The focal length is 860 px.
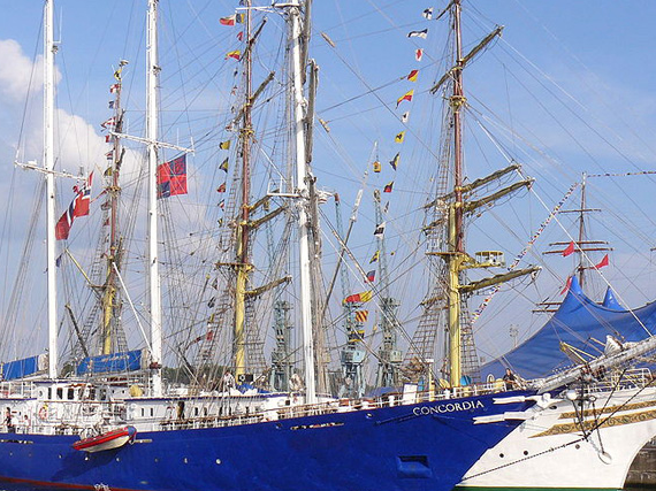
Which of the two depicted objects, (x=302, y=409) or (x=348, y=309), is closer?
(x=302, y=409)

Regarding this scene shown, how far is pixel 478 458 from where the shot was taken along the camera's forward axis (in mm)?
31169

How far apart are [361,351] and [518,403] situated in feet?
138

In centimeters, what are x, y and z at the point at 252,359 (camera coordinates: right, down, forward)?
(-441, 671, 5102)

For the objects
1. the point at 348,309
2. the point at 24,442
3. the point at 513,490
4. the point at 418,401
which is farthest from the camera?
the point at 348,309

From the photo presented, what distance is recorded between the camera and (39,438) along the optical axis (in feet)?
143

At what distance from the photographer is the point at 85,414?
46652 millimetres

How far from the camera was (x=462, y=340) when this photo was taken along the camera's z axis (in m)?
45.9

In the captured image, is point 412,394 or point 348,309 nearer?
point 412,394

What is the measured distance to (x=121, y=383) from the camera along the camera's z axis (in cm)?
4752

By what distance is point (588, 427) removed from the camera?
1427 inches

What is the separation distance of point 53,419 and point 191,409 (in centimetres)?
1149

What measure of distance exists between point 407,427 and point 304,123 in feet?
47.7

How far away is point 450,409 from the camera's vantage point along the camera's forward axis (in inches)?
1205

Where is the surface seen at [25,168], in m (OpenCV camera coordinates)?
(-17.76, -4.53, 51.73)

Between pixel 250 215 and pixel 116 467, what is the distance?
21.2 m

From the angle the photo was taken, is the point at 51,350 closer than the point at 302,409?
No

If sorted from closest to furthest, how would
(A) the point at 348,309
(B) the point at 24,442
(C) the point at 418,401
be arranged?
(C) the point at 418,401 < (B) the point at 24,442 < (A) the point at 348,309

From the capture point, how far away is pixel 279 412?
34587 mm

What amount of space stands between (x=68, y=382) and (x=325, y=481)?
2204cm

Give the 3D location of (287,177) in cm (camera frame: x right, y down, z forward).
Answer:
(-191, -320, 4095)

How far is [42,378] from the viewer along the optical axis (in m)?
48.9

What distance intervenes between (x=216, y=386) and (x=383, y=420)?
14472mm
